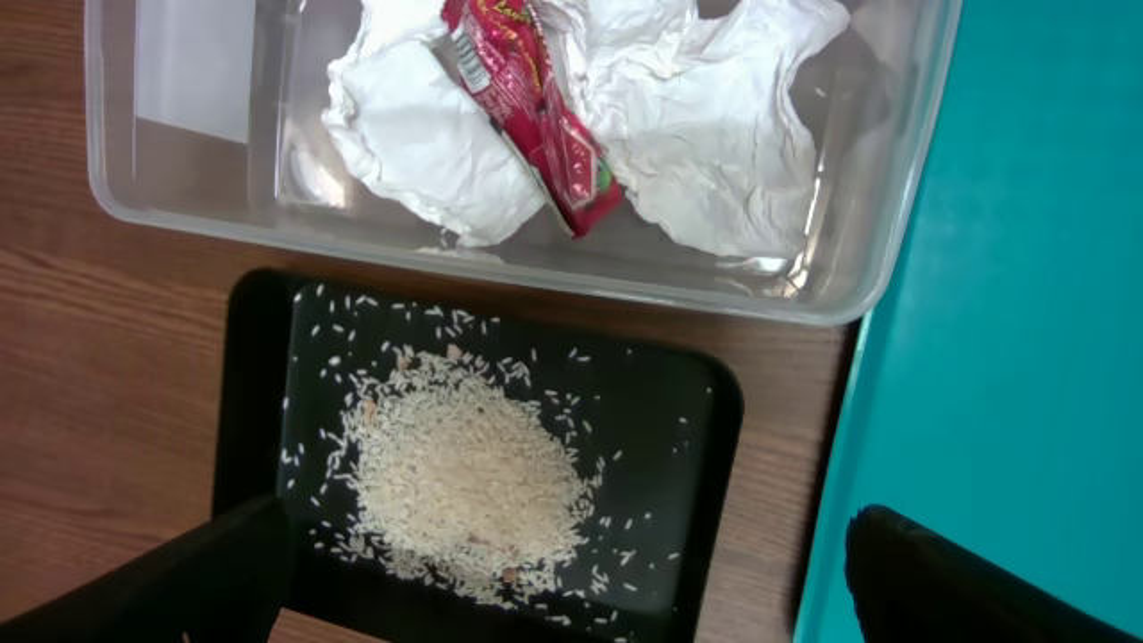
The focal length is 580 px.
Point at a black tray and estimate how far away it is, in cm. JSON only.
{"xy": [656, 384], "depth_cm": 30.3}
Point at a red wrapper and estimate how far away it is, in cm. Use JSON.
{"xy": [497, 38], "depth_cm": 26.8}
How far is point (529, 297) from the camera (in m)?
0.314
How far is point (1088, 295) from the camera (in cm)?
25.6
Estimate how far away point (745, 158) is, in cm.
26.4
